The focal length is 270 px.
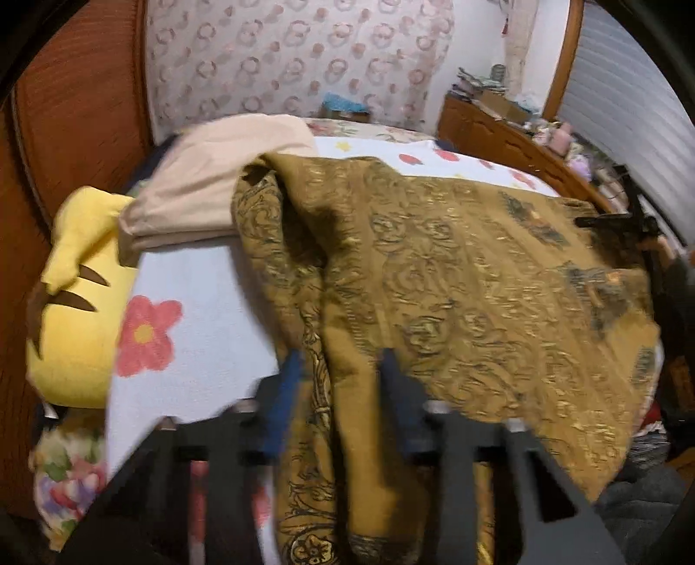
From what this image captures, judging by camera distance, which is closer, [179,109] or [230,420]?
[230,420]

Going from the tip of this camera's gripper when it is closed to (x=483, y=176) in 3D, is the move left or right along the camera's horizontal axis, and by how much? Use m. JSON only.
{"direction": "right", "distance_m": 0.211}

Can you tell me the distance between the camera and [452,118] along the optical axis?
1702mm

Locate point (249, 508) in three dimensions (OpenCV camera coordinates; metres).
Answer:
(-0.021, 0.050, 0.044)

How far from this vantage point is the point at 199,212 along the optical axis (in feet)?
0.526

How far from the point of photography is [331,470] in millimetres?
88

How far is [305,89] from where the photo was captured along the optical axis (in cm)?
153.1

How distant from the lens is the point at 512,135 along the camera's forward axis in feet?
3.978

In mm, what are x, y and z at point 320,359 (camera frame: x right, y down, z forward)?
(-9, 30, 116)

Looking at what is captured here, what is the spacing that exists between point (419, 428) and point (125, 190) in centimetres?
89.4

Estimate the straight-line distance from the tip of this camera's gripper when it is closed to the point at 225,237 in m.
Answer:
0.116

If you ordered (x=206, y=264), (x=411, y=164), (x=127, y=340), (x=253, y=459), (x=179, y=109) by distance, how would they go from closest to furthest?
(x=253, y=459) < (x=127, y=340) < (x=206, y=264) < (x=411, y=164) < (x=179, y=109)

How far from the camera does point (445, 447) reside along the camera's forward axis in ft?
0.188

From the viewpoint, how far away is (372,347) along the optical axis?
0.388ft

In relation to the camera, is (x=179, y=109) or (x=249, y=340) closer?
(x=249, y=340)

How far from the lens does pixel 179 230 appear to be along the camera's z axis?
0.510 ft

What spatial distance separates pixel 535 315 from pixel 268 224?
7.40 inches

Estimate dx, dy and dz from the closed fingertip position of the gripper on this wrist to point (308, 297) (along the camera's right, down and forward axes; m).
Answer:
(-0.016, -0.032, 0.005)

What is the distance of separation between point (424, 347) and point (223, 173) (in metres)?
0.186

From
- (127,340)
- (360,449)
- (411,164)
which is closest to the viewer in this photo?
(360,449)

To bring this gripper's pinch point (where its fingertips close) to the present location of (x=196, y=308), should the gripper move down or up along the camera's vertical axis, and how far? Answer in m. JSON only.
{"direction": "up", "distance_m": 0.026}

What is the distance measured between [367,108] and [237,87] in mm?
979

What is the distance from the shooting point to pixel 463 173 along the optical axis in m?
0.313

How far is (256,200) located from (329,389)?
117 millimetres

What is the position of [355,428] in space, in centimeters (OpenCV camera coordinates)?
(0.6, 5.2, 9.3)

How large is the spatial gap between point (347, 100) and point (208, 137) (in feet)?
6.259

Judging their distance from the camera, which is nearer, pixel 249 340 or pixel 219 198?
pixel 249 340
